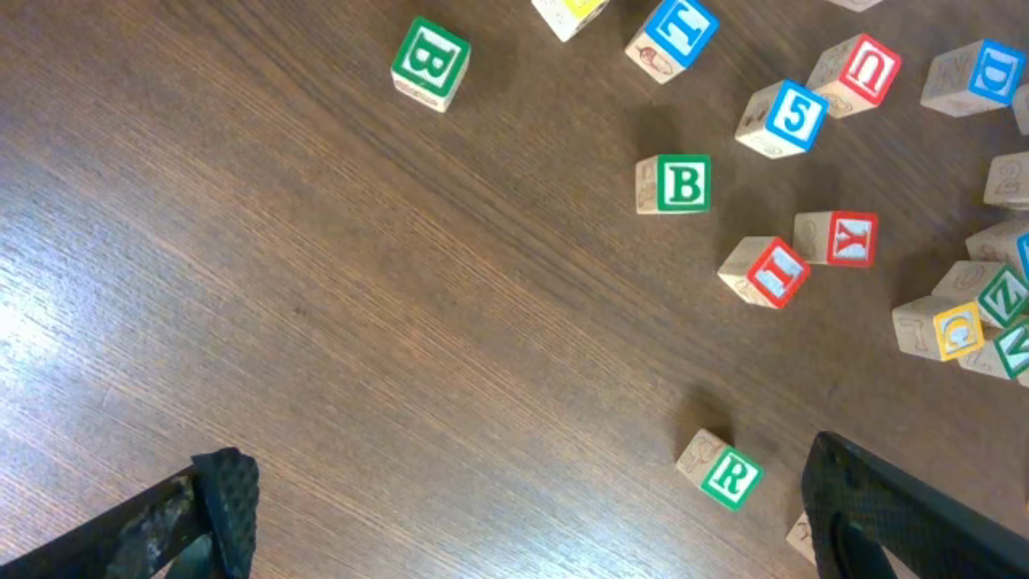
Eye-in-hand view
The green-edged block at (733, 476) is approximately 2.7 cm in width.
